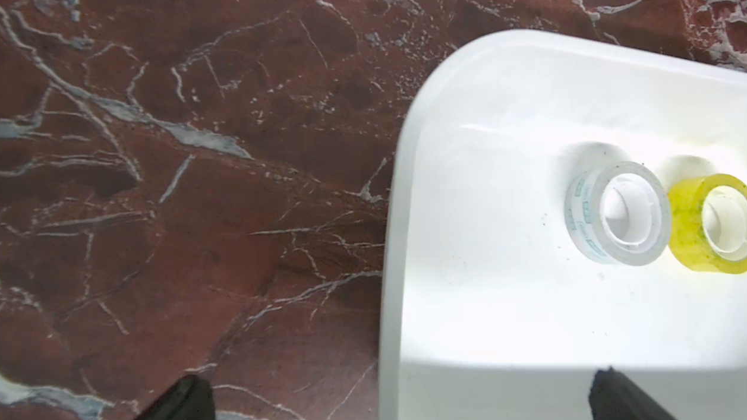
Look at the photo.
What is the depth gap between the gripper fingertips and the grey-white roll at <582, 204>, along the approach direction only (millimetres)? 105
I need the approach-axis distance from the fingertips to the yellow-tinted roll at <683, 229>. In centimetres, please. 10.9
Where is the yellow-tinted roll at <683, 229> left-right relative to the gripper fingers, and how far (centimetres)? right 14.7
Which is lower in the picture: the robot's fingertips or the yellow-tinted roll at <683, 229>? the robot's fingertips
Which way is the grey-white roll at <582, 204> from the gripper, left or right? right
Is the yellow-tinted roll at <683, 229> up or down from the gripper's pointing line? down
